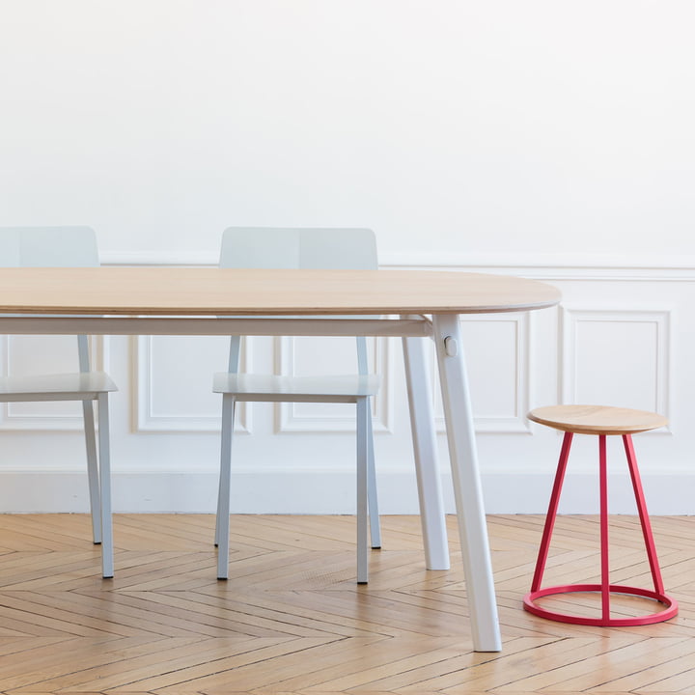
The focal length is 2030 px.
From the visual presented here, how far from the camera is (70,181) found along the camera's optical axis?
20.4 ft

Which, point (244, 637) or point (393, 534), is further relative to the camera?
point (393, 534)

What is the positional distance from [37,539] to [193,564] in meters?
0.63

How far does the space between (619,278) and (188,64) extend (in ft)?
4.86

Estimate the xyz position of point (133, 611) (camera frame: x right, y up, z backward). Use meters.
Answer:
(-0.48, -0.60, -4.59)

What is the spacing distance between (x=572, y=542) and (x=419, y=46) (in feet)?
5.20

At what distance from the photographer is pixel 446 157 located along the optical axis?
6.24m

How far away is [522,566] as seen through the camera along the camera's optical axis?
528 cm

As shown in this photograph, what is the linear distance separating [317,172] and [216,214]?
13.2 inches

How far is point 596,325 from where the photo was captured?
632 centimetres

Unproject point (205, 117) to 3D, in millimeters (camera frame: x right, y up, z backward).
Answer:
(-436, 704, -6198)

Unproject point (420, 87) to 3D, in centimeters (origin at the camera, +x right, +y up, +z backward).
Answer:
(22, 80, -620)

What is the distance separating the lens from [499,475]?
20.8 feet

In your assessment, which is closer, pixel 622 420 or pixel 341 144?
pixel 622 420

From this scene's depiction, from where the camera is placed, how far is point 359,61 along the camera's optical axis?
6.18 meters

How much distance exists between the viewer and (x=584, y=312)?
6313 millimetres

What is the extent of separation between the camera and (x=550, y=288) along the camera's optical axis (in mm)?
4311

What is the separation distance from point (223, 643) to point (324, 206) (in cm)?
229

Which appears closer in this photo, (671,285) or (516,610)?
(516,610)

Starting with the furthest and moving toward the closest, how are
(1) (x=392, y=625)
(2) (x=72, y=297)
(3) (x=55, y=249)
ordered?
(3) (x=55, y=249)
(1) (x=392, y=625)
(2) (x=72, y=297)

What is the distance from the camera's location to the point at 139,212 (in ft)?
20.4

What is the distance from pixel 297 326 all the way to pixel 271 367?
8.00 ft

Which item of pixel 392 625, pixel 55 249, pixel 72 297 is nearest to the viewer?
pixel 72 297
